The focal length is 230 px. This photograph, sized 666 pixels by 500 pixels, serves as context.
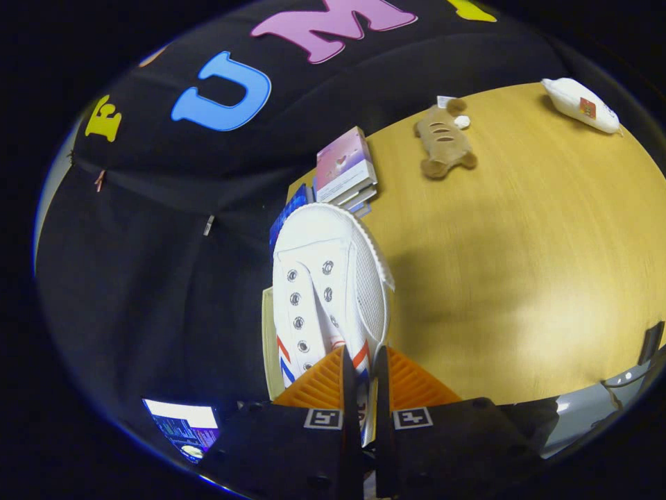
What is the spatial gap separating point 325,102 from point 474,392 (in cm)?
94.0

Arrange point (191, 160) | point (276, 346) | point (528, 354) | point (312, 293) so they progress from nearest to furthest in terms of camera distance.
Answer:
point (312, 293) → point (528, 354) → point (276, 346) → point (191, 160)

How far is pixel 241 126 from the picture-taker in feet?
2.24

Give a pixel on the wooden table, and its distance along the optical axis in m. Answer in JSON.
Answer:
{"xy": [542, 264], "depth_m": 0.240}

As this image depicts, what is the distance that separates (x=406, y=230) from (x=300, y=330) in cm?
39.1

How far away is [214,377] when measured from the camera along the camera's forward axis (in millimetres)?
809

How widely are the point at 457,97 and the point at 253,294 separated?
129.7 centimetres

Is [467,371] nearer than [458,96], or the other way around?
[467,371]

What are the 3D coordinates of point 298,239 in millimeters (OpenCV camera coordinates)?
(-24, -8, 157)

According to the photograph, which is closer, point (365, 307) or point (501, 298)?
point (365, 307)

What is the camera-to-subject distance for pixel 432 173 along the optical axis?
41.4cm

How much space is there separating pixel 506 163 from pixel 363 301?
1.437 ft

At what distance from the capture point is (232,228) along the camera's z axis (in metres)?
1.17

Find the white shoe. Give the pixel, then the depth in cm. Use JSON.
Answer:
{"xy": [327, 292], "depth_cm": 13.6}

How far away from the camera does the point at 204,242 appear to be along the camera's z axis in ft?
3.45

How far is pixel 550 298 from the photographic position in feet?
0.71

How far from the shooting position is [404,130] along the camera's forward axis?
0.57 meters

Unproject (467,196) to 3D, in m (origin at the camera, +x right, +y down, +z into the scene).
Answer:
(0.257, -0.125, 0.377)

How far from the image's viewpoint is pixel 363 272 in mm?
130
